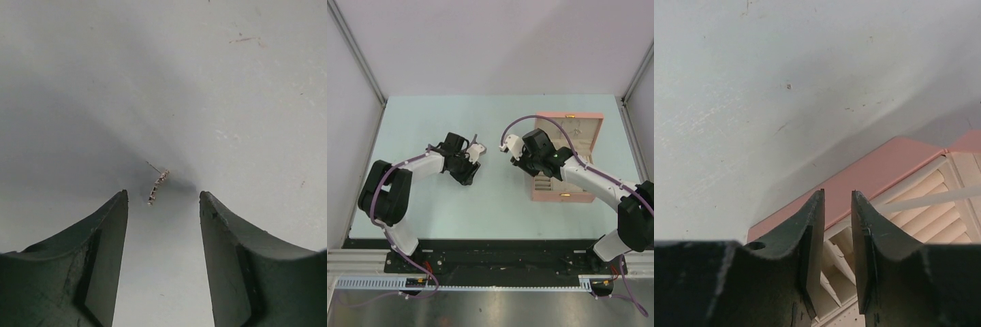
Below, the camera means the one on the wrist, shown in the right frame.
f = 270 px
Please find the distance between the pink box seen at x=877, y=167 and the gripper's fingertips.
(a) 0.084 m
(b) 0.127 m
(a) 0.084 m
